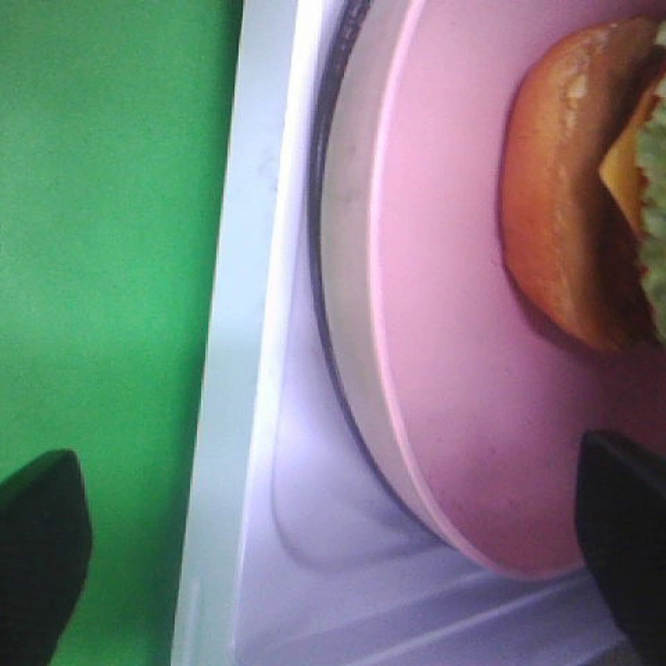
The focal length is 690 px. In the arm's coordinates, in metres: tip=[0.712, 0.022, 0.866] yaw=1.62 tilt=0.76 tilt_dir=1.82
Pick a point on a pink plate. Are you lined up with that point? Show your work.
Pink plate: pixel (475, 398)
Going straight down, the gripper lands at: (70, 362)
Gap right in the picture ≈ 0.107 m
Gap up in the picture ≈ -0.021 m
Picture right, in the arm's axes = (cos(yaw), sin(yaw)) = (cos(1.62), sin(1.62)) = (-0.049, 0.999)
Picture up, in the arm's axes = (-sin(yaw), cos(yaw)) = (-0.999, -0.049)
Move = gap right * picture right + gap up * picture up = 0.107 * (-0.049, 0.999) + (-0.021) * (-0.999, -0.049) = (0.016, 0.108) m
New position = tip + move = (0.712, 0.022) + (0.016, 0.108) = (0.728, 0.130) m
Distance to move = sqrt(0.016^2 + 0.108^2) = 0.109 m
Lined up (within 0.02 m)? 0.109 >= 0.02, so no
